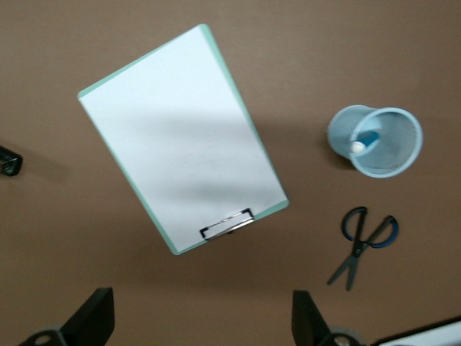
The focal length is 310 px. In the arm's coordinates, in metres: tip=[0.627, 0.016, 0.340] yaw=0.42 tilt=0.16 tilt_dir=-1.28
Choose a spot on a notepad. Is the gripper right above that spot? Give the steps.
Notepad: at (170, 116)
Where the gripper would land: (221, 167)
Gap right in the picture ≈ -0.077 m
Gap up in the picture ≈ 0.080 m
Picture right, in the arm's axes = (cos(yaw), sin(yaw)) = (cos(0.42), sin(0.42)) = (0.913, 0.408)
Picture up, in the arm's axes = (-sin(yaw), cos(yaw)) = (-0.408, 0.913)
Move = gap right · picture right + gap up · picture up = -0.077 · (0.913, 0.408) + 0.080 · (-0.408, 0.913) = (-0.103, 0.042) m
New position = tip + move = (0.627, 0.016) + (-0.103, 0.042) = (0.524, 0.058) m
Length of the move = √((-0.103)² + 0.042²) = 0.111 m
Lined up (within 0.02 m)? 0.111 ≥ 0.02, so no
